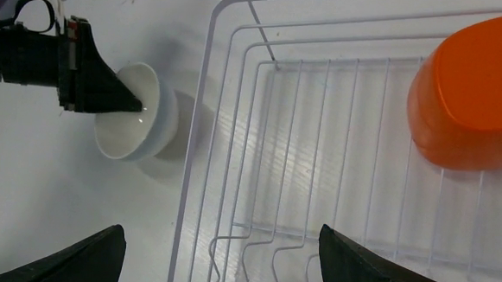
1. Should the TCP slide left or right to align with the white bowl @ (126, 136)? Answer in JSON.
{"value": "left"}
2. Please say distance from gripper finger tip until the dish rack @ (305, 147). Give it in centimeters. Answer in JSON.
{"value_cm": 26.4}
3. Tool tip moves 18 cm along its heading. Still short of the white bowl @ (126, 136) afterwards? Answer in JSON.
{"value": true}
